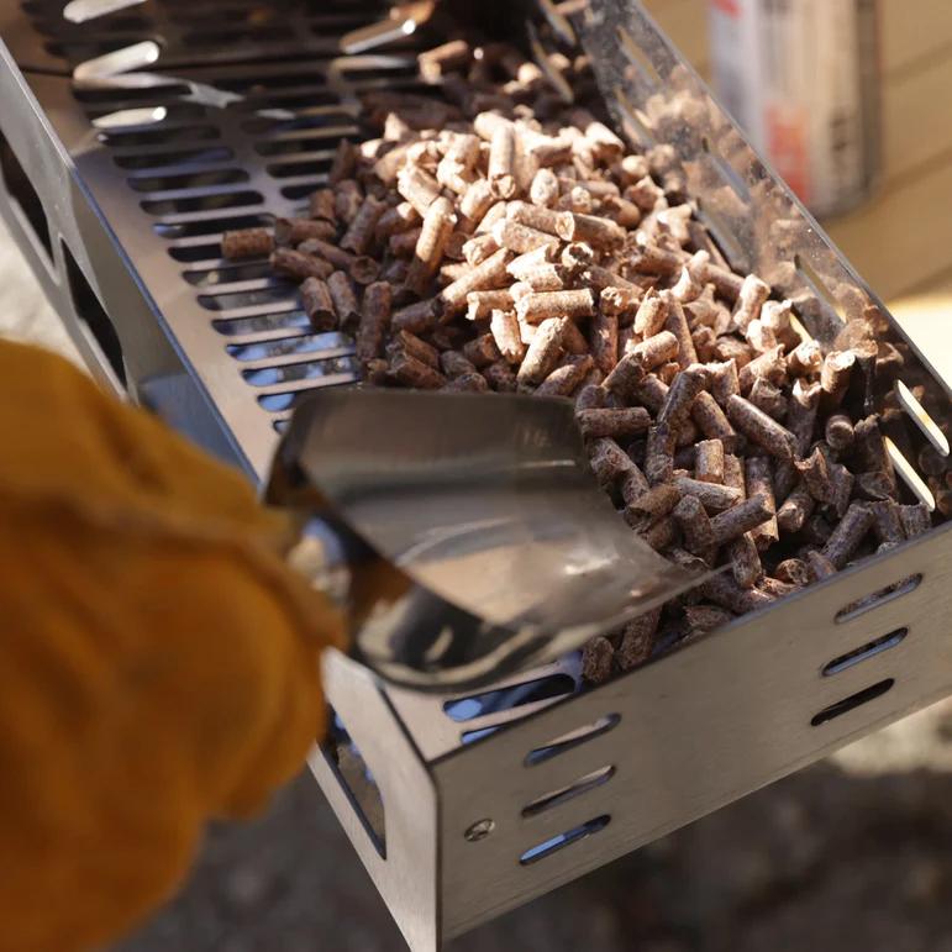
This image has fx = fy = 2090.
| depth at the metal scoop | 454 mm |
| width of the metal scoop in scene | 85 mm |
